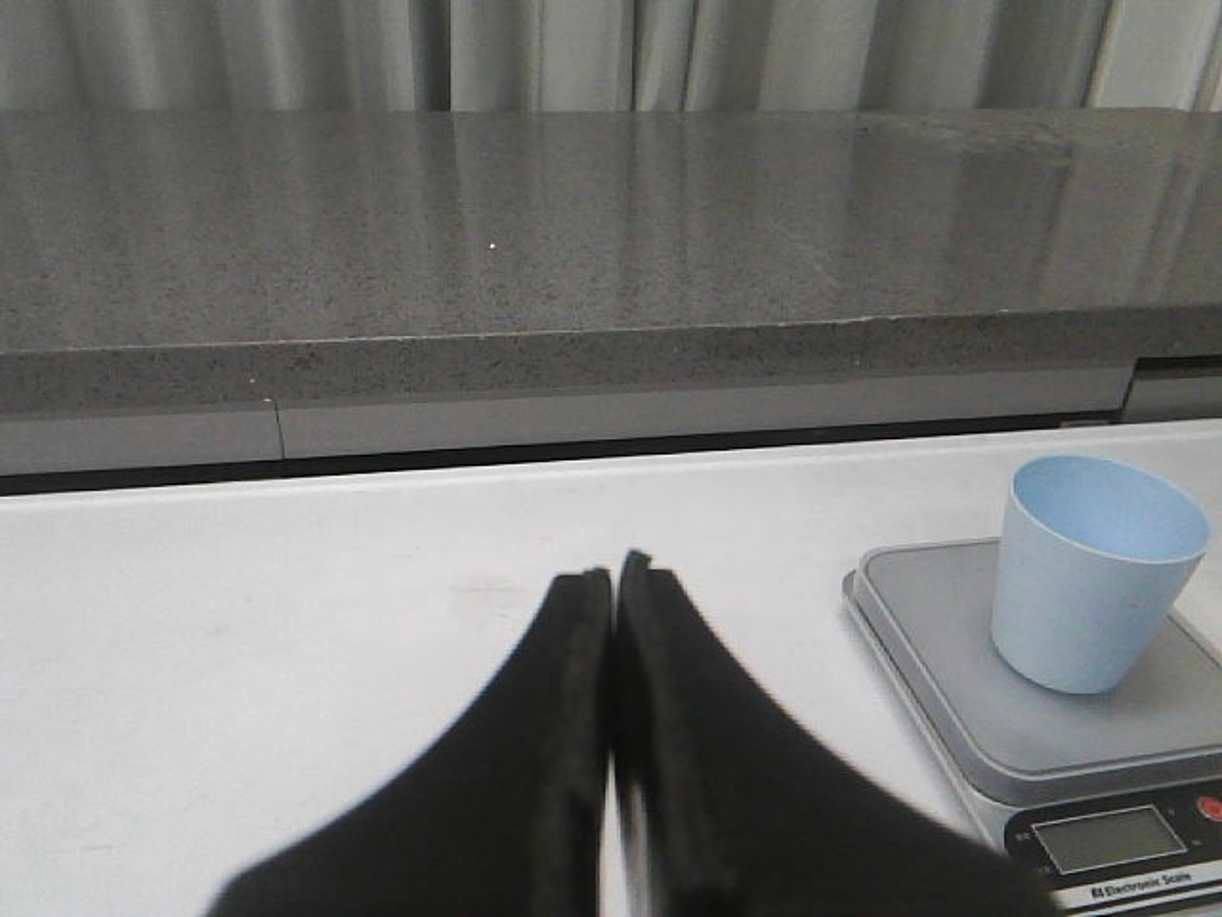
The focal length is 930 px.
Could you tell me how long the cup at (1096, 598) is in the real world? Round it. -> 10 cm.
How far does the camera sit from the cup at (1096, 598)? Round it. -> 37 cm.
